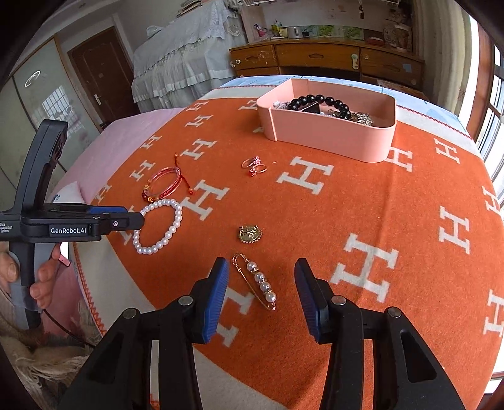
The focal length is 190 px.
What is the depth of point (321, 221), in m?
0.157
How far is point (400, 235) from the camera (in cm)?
13.1
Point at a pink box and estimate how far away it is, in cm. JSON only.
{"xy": [331, 126], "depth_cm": 17.6}
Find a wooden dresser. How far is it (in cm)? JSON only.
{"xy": [328, 60], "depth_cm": 73.5}
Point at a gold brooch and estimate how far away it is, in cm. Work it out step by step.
Location: (249, 234)
Edge pixels: (238, 235), (262, 234)
Span in the image = sqrt((262 - 238)**2 + (235 - 234)**2) = 24 px
Physical span ~ 2.0 cm
Distance from the camera = focal length * physical span / span in the image = 190 * 2.0 / 24 = 15.8 cm
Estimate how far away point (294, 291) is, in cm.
12.9
